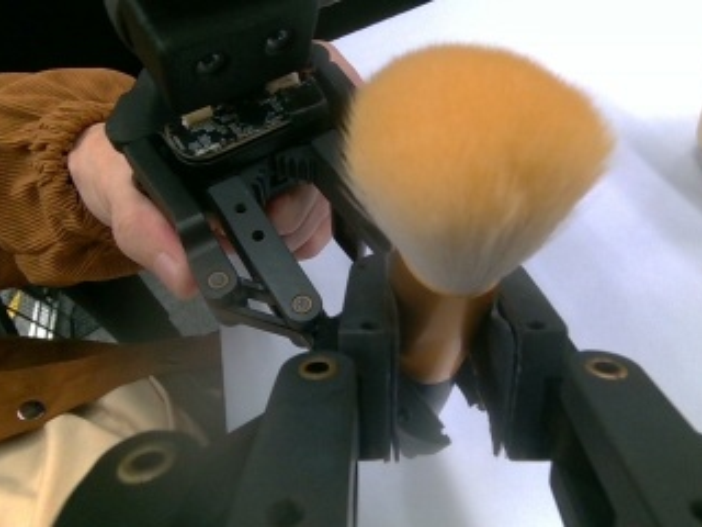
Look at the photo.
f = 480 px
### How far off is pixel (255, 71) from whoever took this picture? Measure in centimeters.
14.6 centimeters.

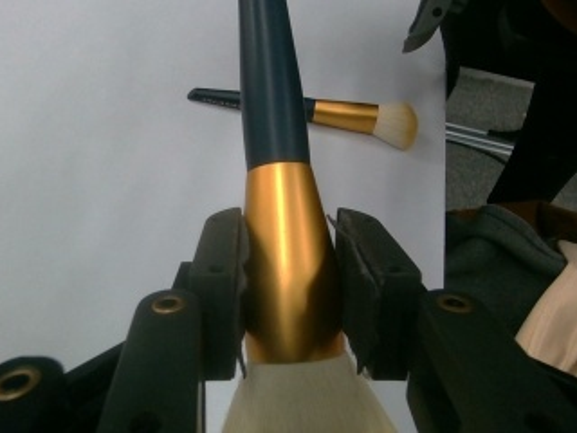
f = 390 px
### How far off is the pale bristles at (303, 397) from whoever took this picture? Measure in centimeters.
7.1 centimeters.

